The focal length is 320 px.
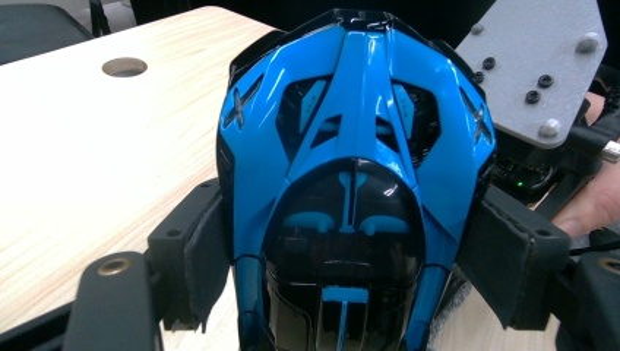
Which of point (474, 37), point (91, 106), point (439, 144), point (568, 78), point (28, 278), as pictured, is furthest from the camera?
point (91, 106)

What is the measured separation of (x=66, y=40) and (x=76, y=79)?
0.723 m

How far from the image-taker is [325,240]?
0.077m

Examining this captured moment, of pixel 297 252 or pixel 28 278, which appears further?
pixel 28 278

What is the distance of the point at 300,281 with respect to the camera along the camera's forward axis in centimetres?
7.9

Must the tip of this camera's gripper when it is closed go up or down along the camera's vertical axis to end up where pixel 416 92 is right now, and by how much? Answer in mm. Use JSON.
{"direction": "up", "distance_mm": 25}

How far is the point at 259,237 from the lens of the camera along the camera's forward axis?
79 millimetres

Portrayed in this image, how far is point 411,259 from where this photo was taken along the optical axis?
7.7 centimetres

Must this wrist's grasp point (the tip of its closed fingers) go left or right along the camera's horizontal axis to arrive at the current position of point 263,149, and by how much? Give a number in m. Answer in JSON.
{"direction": "left", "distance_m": 0.020}

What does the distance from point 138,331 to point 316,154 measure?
46 mm

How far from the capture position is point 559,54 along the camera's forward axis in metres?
0.125

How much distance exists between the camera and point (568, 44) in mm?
125

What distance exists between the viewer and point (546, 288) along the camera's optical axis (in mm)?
65

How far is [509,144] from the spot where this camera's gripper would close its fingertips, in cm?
9.8

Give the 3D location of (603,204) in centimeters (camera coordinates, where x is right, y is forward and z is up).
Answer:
(13.4, 14.4, -1.3)

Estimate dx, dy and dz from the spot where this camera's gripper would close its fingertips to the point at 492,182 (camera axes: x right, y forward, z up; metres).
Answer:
(0.088, 0.055, 0.004)

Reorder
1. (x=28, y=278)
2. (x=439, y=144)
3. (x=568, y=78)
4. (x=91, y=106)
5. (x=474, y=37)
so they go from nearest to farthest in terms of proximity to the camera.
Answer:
1. (x=439, y=144)
2. (x=568, y=78)
3. (x=474, y=37)
4. (x=28, y=278)
5. (x=91, y=106)

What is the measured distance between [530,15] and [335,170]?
12.7 cm

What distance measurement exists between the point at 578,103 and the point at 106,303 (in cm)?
15.9

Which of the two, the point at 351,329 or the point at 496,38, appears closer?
the point at 351,329

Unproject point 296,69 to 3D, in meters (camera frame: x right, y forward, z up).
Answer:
(-0.003, 0.068, 0.023)

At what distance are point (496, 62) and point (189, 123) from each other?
0.287m

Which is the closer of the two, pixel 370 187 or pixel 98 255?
pixel 370 187

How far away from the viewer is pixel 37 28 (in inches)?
35.36

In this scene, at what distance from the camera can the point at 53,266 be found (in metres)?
0.209

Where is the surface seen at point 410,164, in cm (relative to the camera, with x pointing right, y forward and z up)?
(2.2, 7.1, 0.3)

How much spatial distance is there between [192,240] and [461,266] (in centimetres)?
7.0
